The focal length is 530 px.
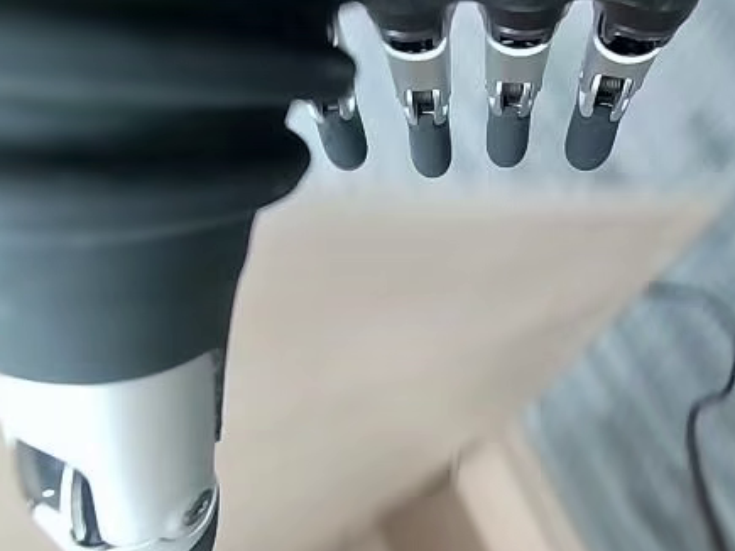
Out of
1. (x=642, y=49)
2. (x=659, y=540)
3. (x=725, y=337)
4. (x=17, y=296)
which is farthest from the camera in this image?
(x=659, y=540)

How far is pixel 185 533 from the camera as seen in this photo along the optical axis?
7.1 cm

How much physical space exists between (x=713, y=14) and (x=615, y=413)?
487mm

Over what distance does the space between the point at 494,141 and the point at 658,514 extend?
26.59 inches

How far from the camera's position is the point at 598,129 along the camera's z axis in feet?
0.519

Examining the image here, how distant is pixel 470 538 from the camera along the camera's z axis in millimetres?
779

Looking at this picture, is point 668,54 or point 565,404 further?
point 565,404

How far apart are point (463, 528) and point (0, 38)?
860 millimetres

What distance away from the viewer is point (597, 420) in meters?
0.698

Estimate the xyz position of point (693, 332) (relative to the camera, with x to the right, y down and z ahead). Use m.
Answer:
(0.388, 0.068, 0.606)

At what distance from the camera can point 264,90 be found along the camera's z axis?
0.179 ft

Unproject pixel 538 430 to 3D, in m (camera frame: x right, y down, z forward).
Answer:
(0.250, 0.227, 0.759)

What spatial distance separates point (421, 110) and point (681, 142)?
568 millimetres

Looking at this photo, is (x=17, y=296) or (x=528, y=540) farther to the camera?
(x=528, y=540)

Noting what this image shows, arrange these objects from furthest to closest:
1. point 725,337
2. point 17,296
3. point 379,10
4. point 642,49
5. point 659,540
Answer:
point 659,540
point 725,337
point 642,49
point 379,10
point 17,296

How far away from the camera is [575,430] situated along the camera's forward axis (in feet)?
2.360

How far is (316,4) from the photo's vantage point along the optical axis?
0.179 ft

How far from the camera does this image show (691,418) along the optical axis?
2.025 ft

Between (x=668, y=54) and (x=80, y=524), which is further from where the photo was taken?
(x=668, y=54)

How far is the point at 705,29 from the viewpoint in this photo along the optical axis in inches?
22.22

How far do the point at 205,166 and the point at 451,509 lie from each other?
33.17 inches

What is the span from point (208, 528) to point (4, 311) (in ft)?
0.135

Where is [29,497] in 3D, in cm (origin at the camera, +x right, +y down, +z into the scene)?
(-3.8, 2.5, 6.3)
